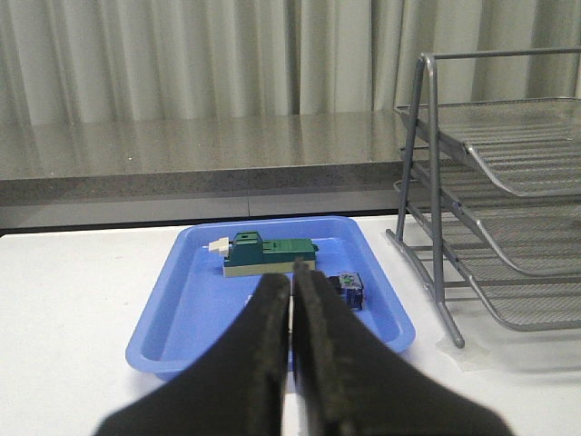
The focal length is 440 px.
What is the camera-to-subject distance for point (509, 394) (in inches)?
14.79

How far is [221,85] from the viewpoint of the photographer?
1334 mm

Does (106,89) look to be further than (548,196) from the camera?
Yes

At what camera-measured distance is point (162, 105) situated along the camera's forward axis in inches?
53.60

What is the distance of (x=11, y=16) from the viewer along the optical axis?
1.205 metres

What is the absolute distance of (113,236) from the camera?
2.400 ft

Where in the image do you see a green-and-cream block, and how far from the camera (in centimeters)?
(269, 254), 57.6 centimeters

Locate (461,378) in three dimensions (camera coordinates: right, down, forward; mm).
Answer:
(150, 159, 396)

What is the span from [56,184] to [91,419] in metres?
0.475

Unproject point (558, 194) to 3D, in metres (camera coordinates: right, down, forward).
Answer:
(0.219, -0.002, 0.367)

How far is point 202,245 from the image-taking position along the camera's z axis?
66.6 centimetres

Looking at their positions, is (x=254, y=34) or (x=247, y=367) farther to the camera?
(x=254, y=34)

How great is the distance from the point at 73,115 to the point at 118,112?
0.132 m

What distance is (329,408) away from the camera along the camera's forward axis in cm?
6.3

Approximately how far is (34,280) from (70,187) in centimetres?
19.0

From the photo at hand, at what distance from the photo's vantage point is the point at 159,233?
736 mm

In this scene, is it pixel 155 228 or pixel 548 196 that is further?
pixel 155 228

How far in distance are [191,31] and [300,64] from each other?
322mm
